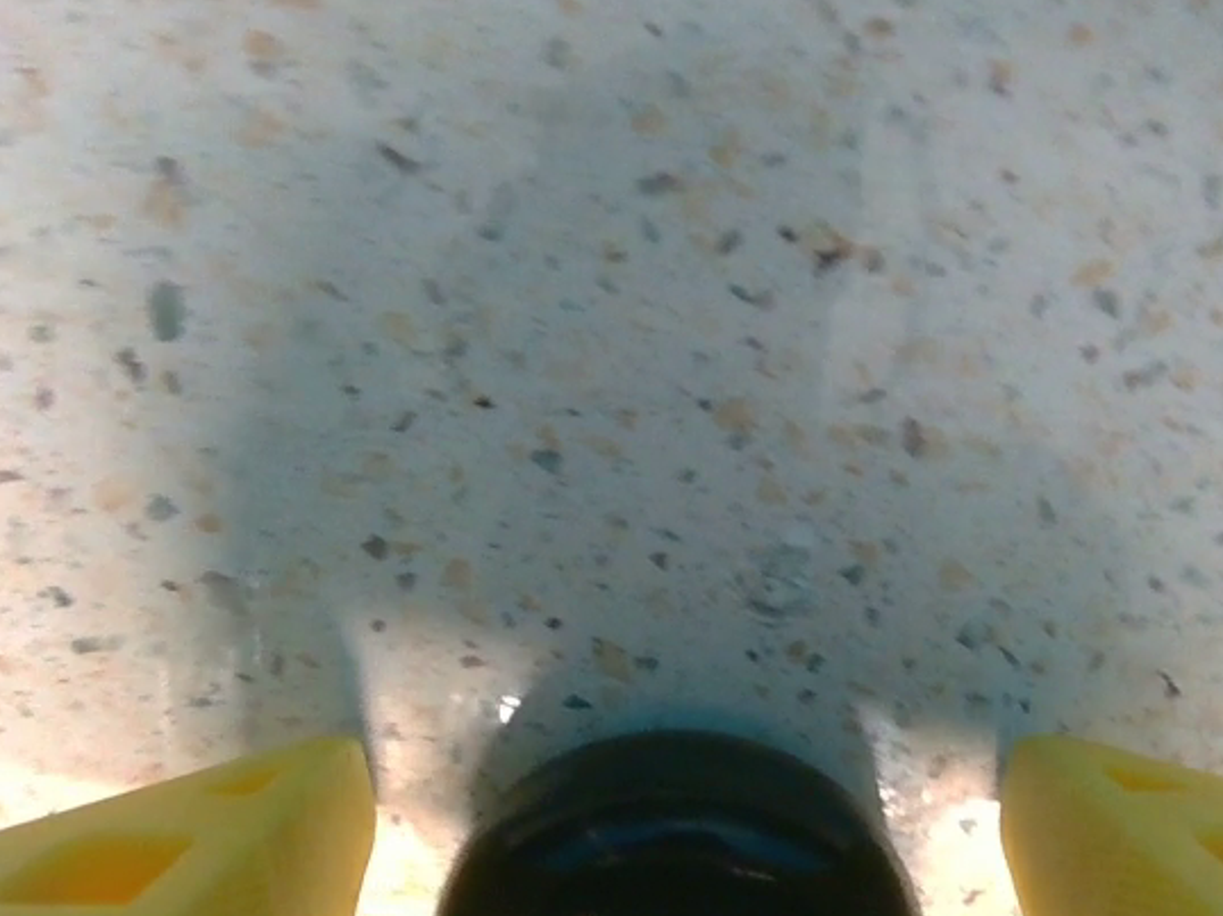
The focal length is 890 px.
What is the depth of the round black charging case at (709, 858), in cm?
8.2
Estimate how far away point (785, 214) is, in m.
0.080
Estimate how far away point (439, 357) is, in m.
0.084
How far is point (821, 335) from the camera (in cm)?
8.3
